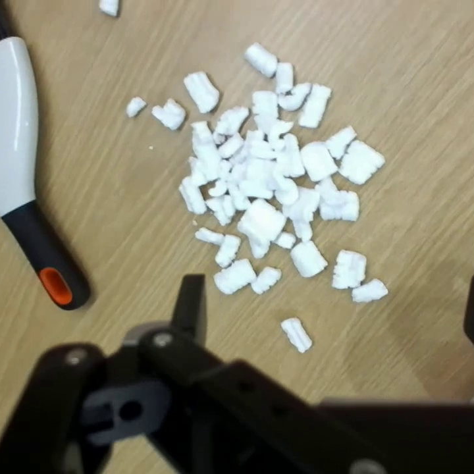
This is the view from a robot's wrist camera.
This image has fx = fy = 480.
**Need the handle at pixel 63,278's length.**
10.0 centimetres.

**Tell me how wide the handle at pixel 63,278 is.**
3.3 centimetres.

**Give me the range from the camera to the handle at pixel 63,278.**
42.3 centimetres.

